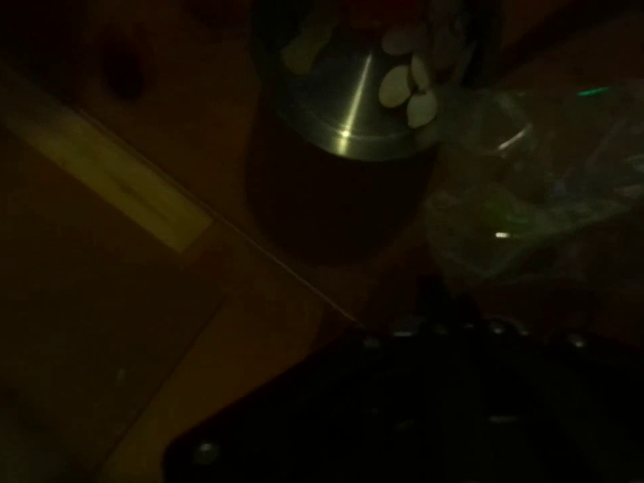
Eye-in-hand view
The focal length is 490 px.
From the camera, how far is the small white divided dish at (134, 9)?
No small white divided dish visible
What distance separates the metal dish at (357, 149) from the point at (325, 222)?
2.6 inches
